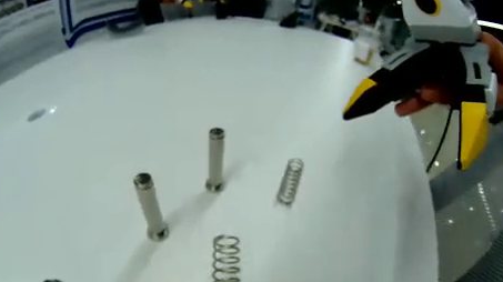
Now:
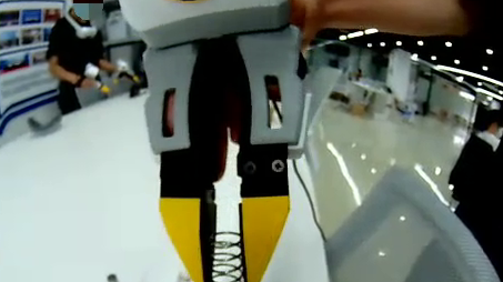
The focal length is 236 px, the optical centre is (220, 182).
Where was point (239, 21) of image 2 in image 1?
moved
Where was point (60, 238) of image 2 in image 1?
[136, 111]
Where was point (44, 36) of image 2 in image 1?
out of view
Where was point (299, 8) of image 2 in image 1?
moved
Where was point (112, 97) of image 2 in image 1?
[198, 16]
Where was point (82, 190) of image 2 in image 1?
[168, 75]
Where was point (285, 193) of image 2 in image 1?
moved
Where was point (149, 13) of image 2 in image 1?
moved
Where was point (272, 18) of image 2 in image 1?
moved
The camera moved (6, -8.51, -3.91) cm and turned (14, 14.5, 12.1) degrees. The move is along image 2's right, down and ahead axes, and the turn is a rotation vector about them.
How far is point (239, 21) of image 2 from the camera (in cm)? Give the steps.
Same point in image 1: it moved, so can't triangulate
Estimated depth ~ 9.1 cm
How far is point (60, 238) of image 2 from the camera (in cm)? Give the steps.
Same point in image 1: (136, 111)
Lens distortion: too large to triangulate
Estimated depth ~ 31.6 cm
